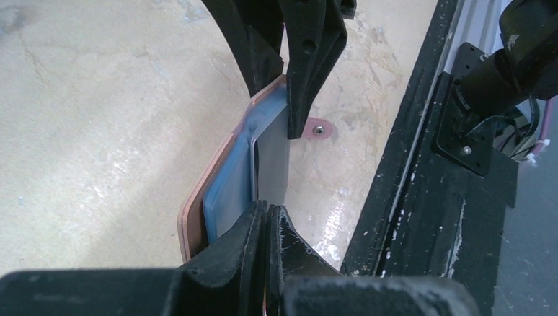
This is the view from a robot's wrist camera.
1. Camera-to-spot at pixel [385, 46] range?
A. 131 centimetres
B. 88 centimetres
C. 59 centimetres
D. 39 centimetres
D
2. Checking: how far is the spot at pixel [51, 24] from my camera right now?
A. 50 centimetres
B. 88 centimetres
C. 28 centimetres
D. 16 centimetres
C
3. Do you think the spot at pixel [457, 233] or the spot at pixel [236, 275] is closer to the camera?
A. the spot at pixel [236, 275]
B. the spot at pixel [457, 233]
A
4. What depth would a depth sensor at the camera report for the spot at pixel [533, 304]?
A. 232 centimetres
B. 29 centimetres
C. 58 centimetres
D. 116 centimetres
B
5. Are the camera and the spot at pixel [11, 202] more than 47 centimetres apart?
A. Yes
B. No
B
